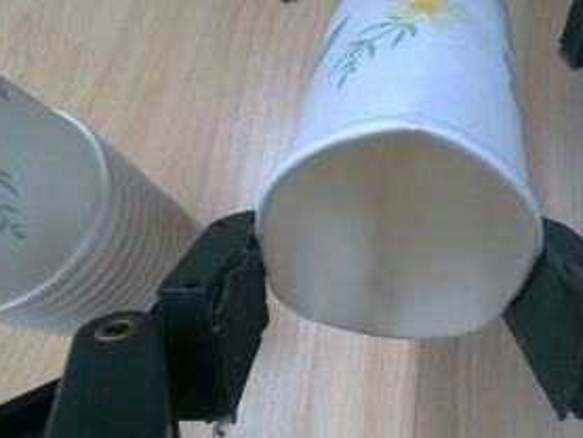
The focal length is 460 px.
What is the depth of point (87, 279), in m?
0.145
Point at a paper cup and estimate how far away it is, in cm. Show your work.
Location: (400, 220)
Opposite edges: (278, 169), (525, 169)
Size in the image = 525 - 278 = 247 px
Real size ≈ 4.3 cm
Distance = focal length × real size / size in the image = 460 × 4.3 / 247 = 8.0 cm
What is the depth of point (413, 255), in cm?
9.1
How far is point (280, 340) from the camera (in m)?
0.223
